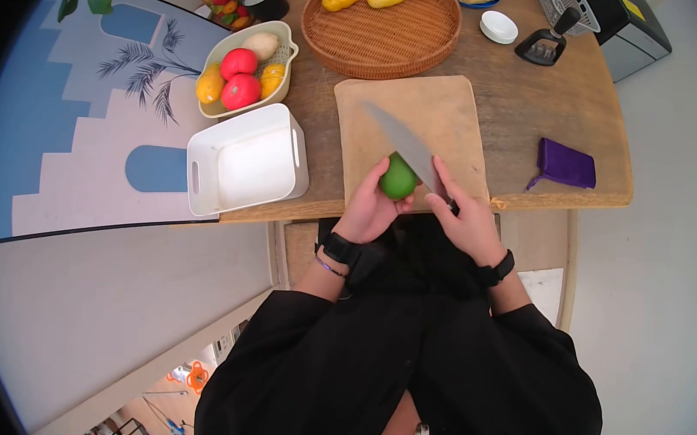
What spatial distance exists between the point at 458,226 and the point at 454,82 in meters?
0.30

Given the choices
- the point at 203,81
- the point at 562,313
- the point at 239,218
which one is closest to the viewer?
the point at 203,81

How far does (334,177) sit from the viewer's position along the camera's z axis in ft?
1.66

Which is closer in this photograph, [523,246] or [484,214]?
[484,214]

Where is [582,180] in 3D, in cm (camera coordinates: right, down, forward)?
(48.4, -8.7, 38.2)

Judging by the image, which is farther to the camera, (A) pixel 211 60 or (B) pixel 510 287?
(A) pixel 211 60

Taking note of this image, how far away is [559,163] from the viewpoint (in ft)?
1.32

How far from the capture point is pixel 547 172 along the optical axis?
407 millimetres

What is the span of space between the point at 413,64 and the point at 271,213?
412mm

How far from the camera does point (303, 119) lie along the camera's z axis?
0.52m

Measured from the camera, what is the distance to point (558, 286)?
112.7 centimetres

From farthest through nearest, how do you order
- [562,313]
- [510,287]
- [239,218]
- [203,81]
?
[562,313] → [239,218] → [203,81] → [510,287]

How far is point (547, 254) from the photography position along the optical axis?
3.675 ft

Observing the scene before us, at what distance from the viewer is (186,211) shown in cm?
45.4

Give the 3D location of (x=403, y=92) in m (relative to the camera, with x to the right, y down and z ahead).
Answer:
(0.101, -0.243, 0.458)

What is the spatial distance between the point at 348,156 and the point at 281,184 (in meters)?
0.16

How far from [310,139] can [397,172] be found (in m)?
0.24

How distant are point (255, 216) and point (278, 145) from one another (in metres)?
0.16

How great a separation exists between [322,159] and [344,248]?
21.6cm

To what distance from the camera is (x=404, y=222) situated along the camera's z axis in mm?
674

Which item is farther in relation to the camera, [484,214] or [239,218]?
[239,218]

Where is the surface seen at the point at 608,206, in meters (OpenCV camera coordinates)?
(0.624, -0.037, 0.397)

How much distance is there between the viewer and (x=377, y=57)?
1.566 ft
